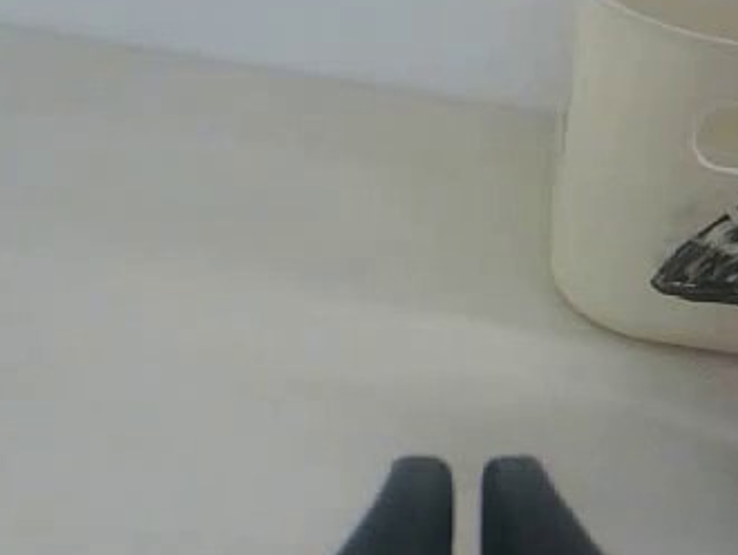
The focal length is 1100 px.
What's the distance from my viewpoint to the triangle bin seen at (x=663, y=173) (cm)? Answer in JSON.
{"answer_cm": 41.3}
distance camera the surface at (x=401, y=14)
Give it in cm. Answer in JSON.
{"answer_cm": 65.5}
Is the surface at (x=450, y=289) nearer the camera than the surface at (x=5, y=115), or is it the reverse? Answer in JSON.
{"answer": "surface at (x=450, y=289)"}
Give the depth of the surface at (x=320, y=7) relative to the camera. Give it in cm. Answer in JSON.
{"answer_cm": 66.2}
